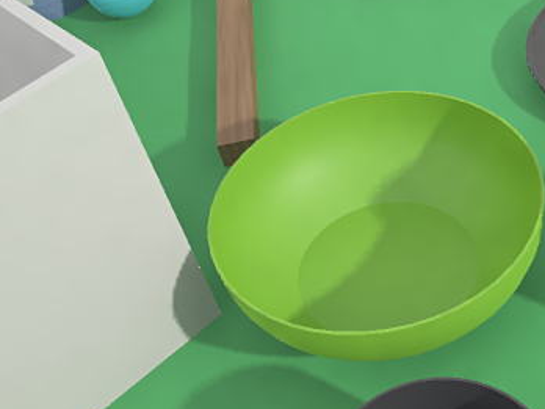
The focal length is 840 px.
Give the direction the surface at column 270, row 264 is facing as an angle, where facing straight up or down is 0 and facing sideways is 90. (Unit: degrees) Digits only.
41
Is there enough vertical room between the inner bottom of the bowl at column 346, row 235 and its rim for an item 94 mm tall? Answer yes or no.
no
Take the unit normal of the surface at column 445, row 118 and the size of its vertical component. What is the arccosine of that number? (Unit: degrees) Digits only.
81
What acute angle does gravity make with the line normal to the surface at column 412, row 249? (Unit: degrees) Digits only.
0
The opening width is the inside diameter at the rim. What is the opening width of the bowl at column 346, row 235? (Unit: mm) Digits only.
149
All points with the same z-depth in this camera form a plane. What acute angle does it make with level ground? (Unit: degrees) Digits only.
48
